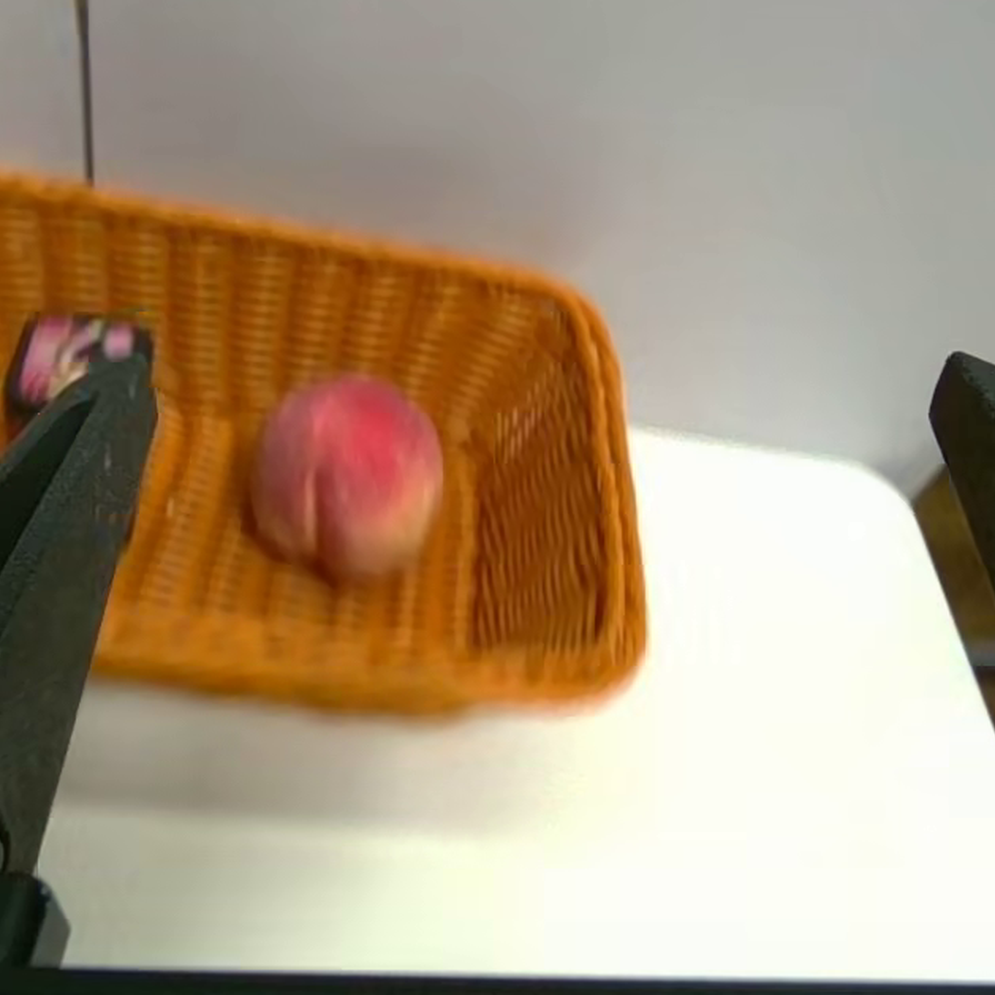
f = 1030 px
What's the actual width across the peach at pixel (348, 467)? 6.4 centimetres
